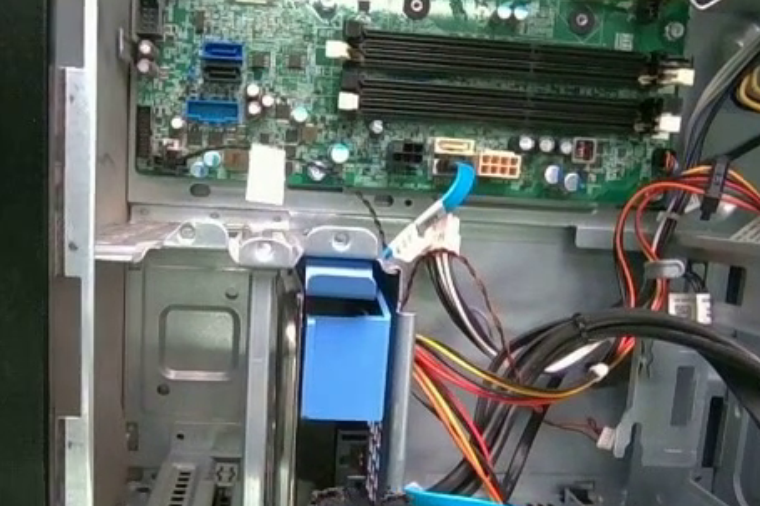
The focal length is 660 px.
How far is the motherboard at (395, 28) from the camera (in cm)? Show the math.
Real span ≈ 24.3 cm
Edges: (133, 15), (684, 43)
Apparent span = √((684 − 133)² + (43 − 15)²) = 552 px
Distance = focal length × real span / apparent span = 660 × 24.3 / 552 = 29.1 cm
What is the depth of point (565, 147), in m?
0.29
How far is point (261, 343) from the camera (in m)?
0.16
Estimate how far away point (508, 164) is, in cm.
28.8
